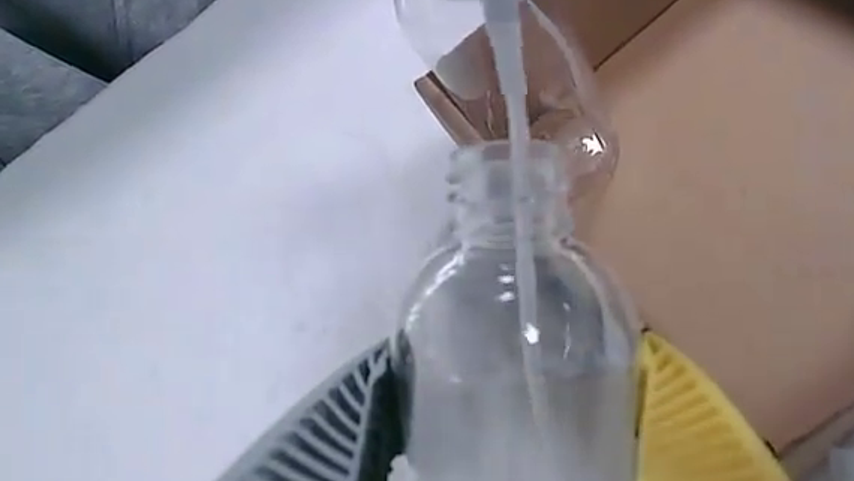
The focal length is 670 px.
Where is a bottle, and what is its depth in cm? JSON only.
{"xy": [520, 448], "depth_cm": 13.7}
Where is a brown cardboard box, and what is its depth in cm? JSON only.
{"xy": [773, 222], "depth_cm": 20.9}
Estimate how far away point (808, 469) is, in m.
0.17
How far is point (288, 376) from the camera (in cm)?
25.0
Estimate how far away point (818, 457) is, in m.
0.17
